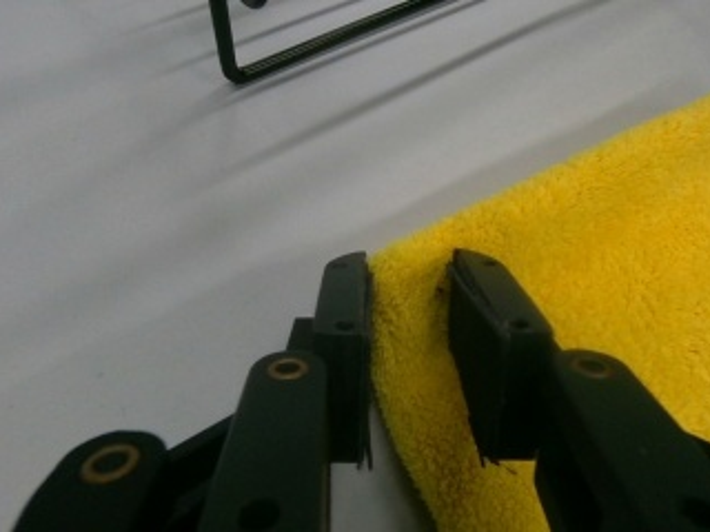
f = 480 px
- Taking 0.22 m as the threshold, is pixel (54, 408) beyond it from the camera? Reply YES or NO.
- NO.
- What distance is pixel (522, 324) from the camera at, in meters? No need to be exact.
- 0.07 m.
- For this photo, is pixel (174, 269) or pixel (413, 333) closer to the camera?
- Pixel (413, 333).
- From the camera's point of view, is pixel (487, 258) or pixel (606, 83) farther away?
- Pixel (606, 83).
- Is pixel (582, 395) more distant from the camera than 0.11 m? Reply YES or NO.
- NO.
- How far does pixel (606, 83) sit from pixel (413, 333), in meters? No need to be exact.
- 0.13 m.
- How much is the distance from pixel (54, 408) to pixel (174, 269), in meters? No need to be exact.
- 0.04 m.
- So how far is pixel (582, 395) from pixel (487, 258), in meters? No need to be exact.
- 0.04 m.
